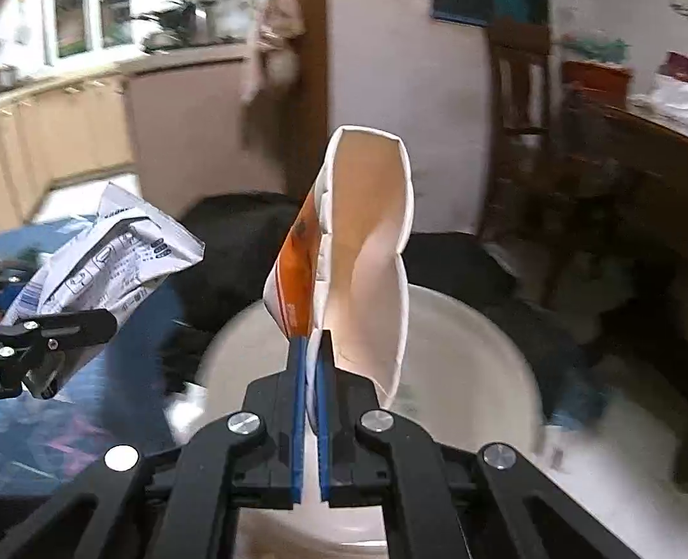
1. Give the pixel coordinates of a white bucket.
(468, 341)
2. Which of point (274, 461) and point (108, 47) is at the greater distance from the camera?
point (108, 47)
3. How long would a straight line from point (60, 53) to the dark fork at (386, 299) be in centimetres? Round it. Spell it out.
not found
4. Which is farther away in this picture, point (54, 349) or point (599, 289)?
point (599, 289)
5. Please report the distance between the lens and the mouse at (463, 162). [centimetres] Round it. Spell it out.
mouse not found
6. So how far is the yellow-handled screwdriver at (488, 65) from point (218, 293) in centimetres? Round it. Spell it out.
not visible
